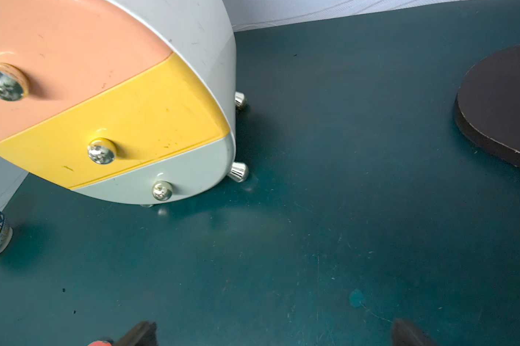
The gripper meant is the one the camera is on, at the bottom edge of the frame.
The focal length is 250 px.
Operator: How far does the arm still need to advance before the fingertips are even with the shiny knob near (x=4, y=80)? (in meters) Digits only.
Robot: 0.112
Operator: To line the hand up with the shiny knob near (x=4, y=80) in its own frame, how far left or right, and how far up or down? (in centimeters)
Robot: left by 17.4 / up by 8.1
